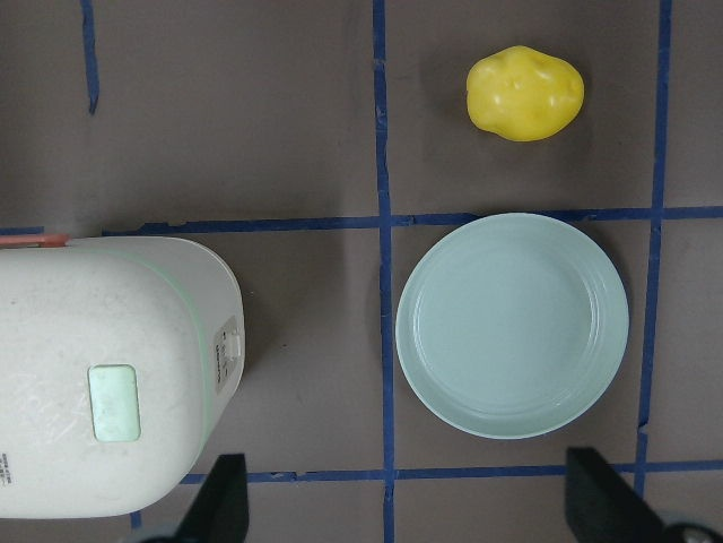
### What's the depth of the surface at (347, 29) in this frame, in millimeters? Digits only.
436

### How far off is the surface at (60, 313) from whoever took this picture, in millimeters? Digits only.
285

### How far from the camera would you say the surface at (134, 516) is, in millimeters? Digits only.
506

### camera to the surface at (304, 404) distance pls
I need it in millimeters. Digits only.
487

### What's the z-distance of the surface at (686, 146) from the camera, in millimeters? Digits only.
450

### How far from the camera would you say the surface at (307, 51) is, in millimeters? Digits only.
439

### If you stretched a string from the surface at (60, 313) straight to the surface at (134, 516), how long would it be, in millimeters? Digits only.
314

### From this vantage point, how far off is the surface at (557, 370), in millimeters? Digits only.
474

